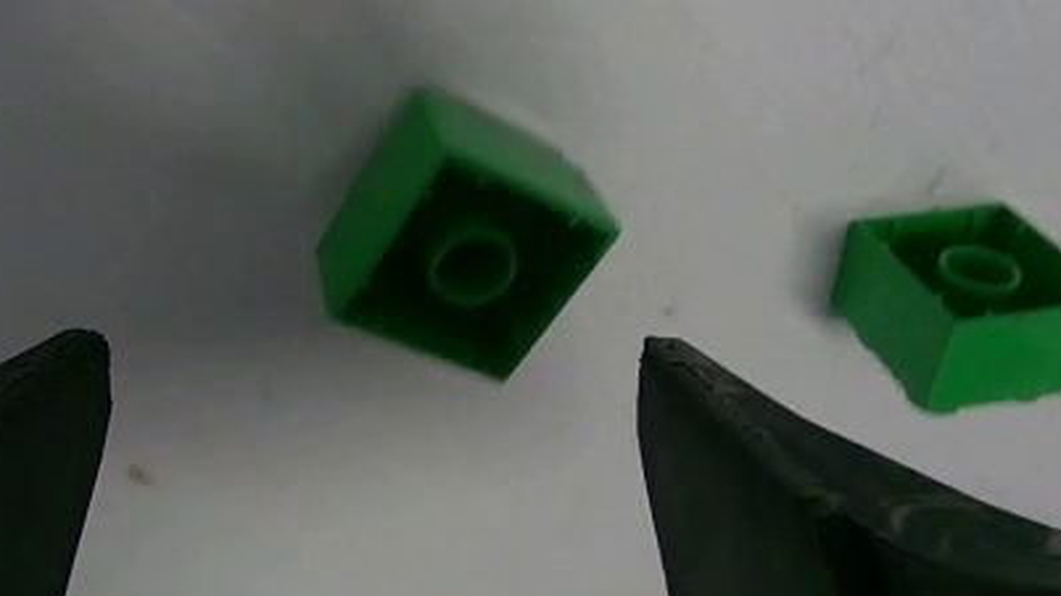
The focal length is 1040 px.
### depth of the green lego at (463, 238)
approx. 5.8 in

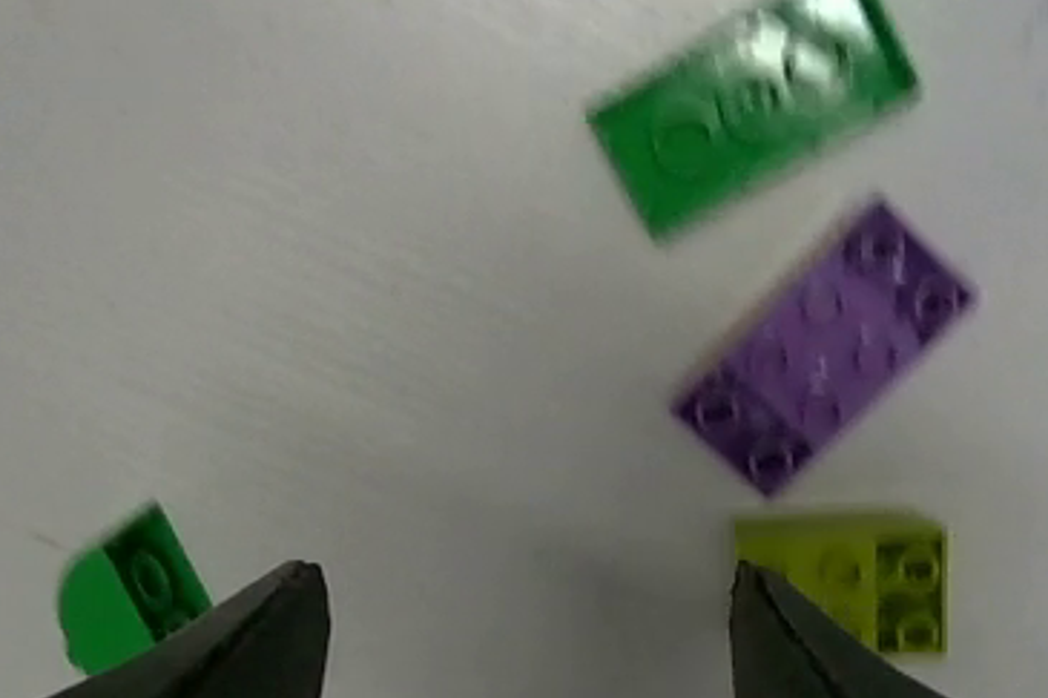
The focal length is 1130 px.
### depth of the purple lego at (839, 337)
approx. 9.3 in

